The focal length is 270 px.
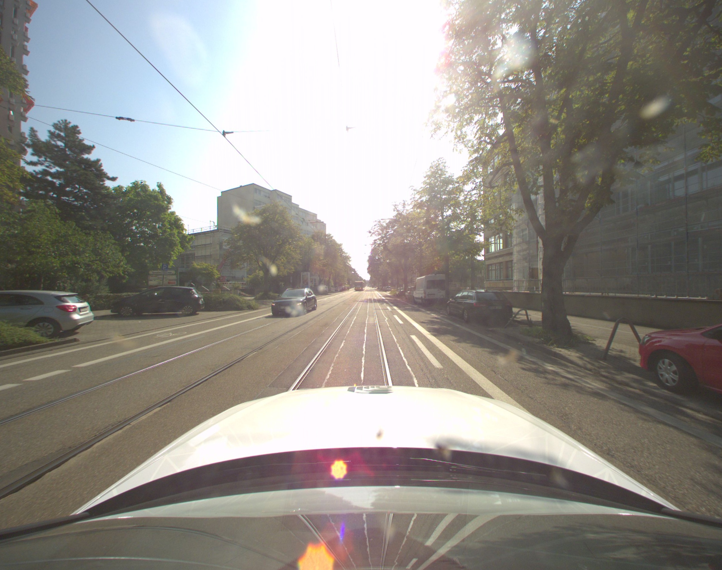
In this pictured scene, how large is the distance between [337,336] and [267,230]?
23668 millimetres

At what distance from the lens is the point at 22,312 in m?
7.84

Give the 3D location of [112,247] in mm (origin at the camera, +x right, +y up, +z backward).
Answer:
(-14356, 2023, -15290)

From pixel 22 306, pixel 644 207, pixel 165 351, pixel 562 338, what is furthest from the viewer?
pixel 644 207

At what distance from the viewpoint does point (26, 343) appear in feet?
21.7

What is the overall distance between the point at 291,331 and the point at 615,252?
79.4 feet

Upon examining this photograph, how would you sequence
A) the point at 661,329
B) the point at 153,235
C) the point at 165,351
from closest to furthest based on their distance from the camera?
the point at 661,329, the point at 165,351, the point at 153,235

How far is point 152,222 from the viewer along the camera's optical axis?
2585 centimetres

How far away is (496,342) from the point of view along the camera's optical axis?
24.6ft

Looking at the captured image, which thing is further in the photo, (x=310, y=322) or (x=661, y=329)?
(x=310, y=322)

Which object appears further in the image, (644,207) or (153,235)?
(153,235)

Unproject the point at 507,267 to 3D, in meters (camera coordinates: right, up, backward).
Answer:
(18.91, 2.04, -36.25)

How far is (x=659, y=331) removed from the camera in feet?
14.2

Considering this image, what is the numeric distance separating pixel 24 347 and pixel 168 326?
4417 millimetres

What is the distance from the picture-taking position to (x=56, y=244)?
43.9 ft

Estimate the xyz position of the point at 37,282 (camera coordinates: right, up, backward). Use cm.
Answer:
(-1821, 2, -1498)

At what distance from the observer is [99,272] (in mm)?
15572

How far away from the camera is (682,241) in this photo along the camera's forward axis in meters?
14.4

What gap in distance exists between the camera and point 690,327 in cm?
389

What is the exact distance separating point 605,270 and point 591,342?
63.8 ft

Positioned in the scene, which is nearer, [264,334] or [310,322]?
[264,334]

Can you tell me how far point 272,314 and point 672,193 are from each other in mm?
23142

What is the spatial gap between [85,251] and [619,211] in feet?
107
